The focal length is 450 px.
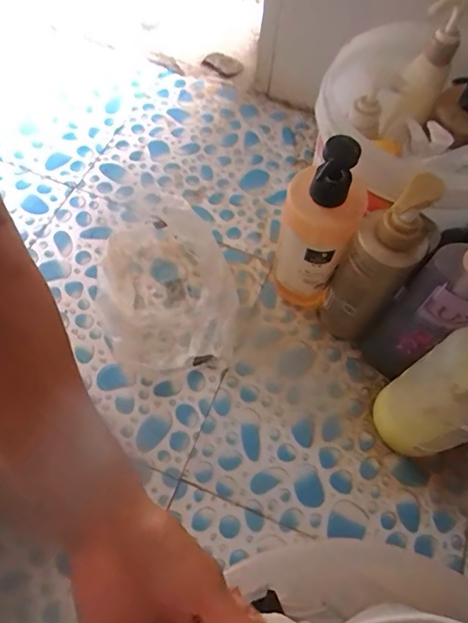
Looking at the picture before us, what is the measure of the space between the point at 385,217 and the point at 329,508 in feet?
1.00

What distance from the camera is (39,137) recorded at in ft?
2.27

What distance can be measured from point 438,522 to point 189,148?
1.973ft

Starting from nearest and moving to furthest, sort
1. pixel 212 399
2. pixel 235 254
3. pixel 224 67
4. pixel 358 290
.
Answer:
pixel 358 290 → pixel 212 399 → pixel 235 254 → pixel 224 67

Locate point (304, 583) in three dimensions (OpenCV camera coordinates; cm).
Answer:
(6.5, 25.2, 42.1)

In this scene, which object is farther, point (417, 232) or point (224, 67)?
point (224, 67)

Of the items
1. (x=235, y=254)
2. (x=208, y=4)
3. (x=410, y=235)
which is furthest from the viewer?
(x=208, y=4)

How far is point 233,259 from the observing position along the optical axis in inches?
24.58

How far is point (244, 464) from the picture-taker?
496mm

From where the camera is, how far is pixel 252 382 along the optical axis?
535 millimetres

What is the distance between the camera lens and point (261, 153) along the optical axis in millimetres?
710

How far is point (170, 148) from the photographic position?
2.296 ft

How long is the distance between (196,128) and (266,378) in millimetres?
428

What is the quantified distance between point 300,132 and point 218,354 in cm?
42.2

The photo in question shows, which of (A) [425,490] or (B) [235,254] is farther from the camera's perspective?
(B) [235,254]

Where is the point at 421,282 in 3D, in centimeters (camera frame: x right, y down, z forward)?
(17.3, -2.7, 41.7)

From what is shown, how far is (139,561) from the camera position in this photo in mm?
244

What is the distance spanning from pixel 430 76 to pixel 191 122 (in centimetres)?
36.9

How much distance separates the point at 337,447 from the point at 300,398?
68 millimetres

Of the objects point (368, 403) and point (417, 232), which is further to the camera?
point (368, 403)

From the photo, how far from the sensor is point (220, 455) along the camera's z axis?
0.50m

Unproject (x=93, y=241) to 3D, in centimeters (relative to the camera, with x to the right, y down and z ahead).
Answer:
(-18.8, -9.4, 60.6)

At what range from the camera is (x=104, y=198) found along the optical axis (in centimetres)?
64.6
